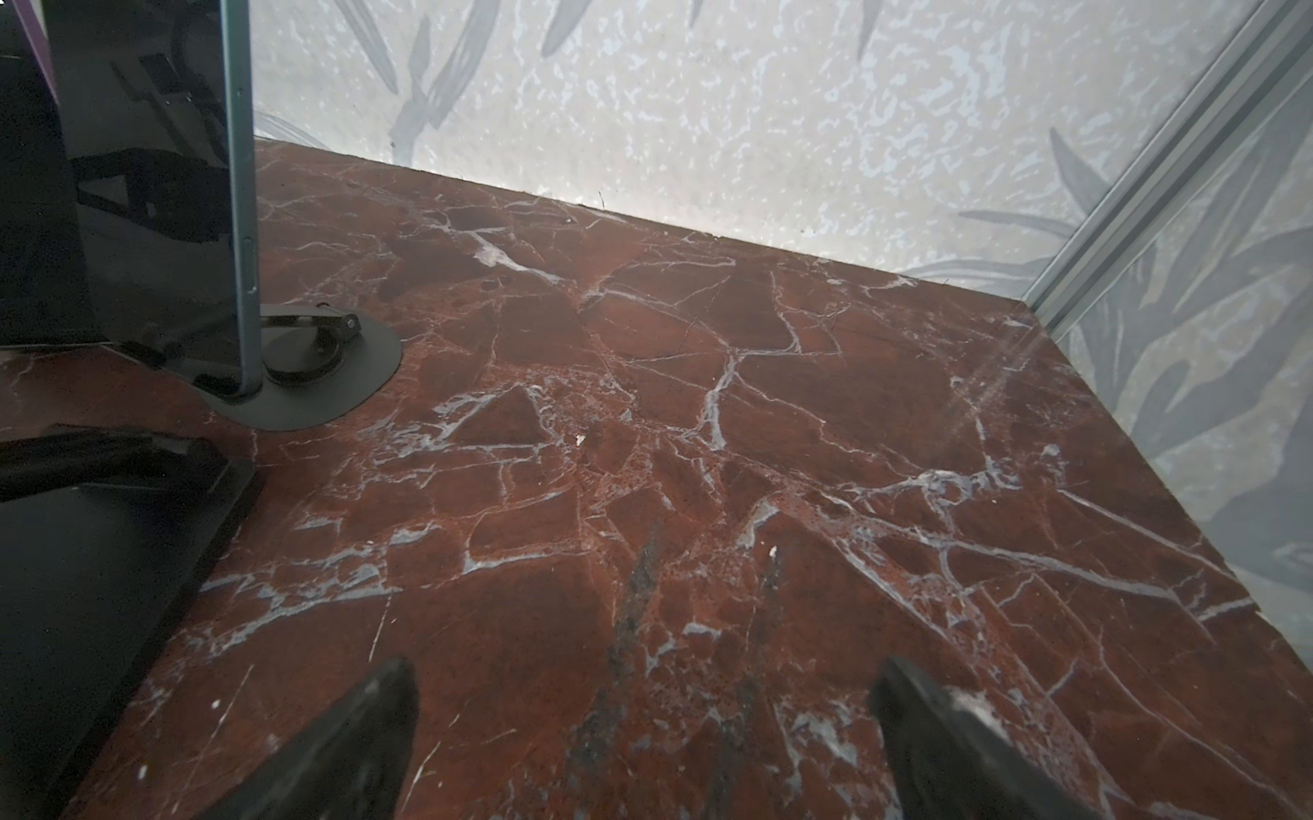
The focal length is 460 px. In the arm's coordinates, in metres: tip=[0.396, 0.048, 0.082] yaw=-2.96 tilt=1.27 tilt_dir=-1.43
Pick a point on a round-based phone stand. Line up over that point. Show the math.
Round-based phone stand: pixel (320, 383)
Going straight down, the gripper lands at: (601, 764)
Gap right in the image ≈ -0.145 m
Gap up in the image ≈ 0.141 m
Image right, in the arm's axes = (cos(yaw), sin(yaw)) = (cos(-2.96), sin(-2.96)) = (-0.984, -0.181)
Image up, in the arm's axes = (-sin(yaw), cos(yaw)) = (0.181, -0.984)
Move = gap right × image right + gap up × image up = -0.145 × (-0.984, -0.181) + 0.141 × (0.181, -0.984) = (0.168, -0.112) m
Target = tip + move = (0.396, 0.048) + (0.168, -0.112) = (0.564, -0.064) m
Distance to move = √(0.168² + (-0.112)²) = 0.202 m
Lined up before the move (within 0.02 m)? 0.202 ≥ 0.02, so no
